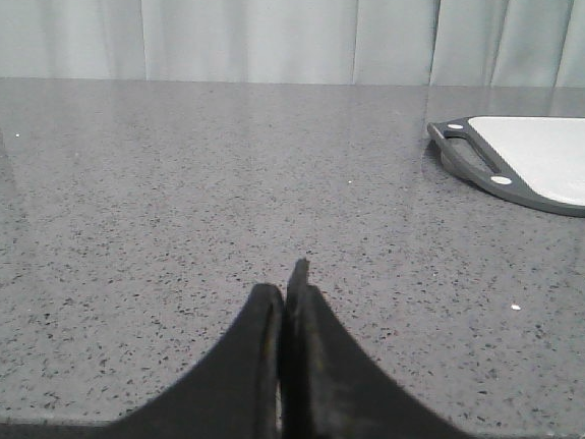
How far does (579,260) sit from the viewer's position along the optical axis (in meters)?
0.301

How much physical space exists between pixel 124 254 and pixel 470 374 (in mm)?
200

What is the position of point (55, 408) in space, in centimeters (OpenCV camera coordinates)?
(-9.1, 7.3, 19.6)

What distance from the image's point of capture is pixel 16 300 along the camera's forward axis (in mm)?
257

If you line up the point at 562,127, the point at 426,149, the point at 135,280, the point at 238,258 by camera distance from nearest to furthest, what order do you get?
the point at 135,280 → the point at 238,258 → the point at 426,149 → the point at 562,127

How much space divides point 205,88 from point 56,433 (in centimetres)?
59.3

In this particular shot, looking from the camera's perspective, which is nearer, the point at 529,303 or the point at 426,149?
the point at 529,303

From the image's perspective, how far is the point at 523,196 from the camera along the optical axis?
14.49 inches

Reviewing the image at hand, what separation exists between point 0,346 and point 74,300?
0.040 metres

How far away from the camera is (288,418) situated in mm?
99

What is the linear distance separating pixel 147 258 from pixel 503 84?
0.648 metres

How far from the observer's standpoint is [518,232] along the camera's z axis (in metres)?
0.330

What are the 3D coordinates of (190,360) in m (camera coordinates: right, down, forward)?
(-0.044, 0.061, 0.219)

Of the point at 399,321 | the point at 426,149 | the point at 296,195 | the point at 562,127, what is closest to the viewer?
the point at 399,321

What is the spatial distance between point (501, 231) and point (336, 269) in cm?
12.3

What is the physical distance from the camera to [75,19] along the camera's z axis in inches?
28.03

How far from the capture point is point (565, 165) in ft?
1.409

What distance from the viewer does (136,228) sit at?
1.073ft

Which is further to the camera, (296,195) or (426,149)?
(426,149)

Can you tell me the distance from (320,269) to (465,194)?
0.526ft

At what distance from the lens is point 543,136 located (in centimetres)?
50.0

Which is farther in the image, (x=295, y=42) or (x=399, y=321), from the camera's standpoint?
(x=295, y=42)

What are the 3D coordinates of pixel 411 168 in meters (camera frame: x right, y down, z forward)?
(0.103, -0.044, 0.432)
